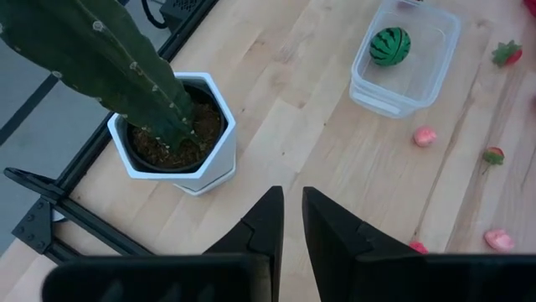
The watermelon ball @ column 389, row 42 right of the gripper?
yes
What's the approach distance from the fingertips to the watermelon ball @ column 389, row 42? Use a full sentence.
The remaining forward travel before the fingers are even with the watermelon ball @ column 389, row 42 is 37.7 centimeters.
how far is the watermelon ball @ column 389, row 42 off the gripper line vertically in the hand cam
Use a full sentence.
The vertical component of the watermelon ball @ column 389, row 42's offset from the gripper axis, in the wrist image, is 7.6 centimeters up.
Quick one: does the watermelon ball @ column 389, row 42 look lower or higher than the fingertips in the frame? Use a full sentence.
In the frame, the watermelon ball @ column 389, row 42 appears higher than the fingertips.
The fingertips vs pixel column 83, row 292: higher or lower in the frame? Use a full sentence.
In the frame, the fingertips appear higher than pixel column 83, row 292.
